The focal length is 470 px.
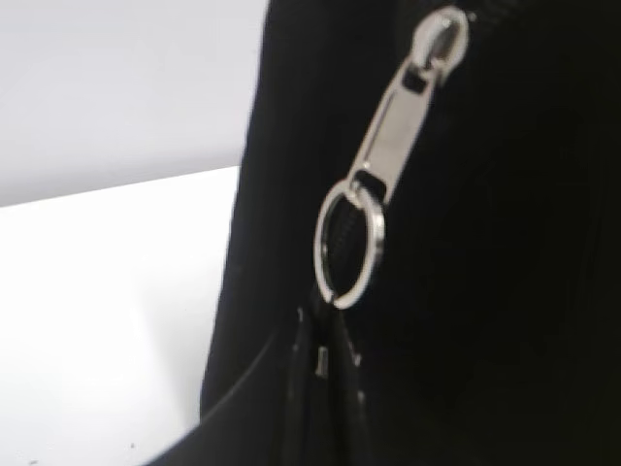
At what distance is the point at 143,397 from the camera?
8.81 inches

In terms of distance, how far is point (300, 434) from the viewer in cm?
6.8

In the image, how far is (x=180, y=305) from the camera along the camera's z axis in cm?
27.6

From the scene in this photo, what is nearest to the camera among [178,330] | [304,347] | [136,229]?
[304,347]

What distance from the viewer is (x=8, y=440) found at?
0.632 feet

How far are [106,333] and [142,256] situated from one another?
6.6 cm

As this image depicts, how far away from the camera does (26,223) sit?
0.310 metres

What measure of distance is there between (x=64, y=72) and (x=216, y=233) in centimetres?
15.3

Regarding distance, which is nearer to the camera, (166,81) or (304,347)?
(304,347)

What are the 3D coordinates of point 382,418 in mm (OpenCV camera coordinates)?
(10, 30, 73)

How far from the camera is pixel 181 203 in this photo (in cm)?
36.7

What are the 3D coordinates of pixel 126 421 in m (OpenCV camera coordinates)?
(-0.082, 0.089, 0.212)

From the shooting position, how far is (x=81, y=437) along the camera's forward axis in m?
0.201

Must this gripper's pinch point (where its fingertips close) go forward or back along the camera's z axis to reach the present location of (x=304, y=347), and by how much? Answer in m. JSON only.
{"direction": "back", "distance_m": 0.024}

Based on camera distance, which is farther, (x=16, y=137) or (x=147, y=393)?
(x=16, y=137)

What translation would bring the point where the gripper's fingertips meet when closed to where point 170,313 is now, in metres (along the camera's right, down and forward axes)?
(-0.083, 0.021, 0.150)

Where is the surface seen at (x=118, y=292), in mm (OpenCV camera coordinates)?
(-112, 42, 276)

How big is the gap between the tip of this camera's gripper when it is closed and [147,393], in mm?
142

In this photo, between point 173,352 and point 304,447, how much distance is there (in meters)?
0.201

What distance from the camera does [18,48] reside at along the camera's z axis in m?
0.310

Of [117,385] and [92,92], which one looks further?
[92,92]

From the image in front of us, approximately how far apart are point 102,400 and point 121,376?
0.59 inches

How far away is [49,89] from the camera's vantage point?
0.334 metres

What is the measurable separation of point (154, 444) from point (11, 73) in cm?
25.7

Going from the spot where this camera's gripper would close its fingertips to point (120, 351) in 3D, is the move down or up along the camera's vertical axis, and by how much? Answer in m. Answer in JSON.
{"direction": "down", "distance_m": 0.035}

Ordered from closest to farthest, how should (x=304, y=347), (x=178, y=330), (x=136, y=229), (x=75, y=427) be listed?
1. (x=304, y=347)
2. (x=75, y=427)
3. (x=178, y=330)
4. (x=136, y=229)

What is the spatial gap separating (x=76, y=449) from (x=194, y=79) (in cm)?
28.5
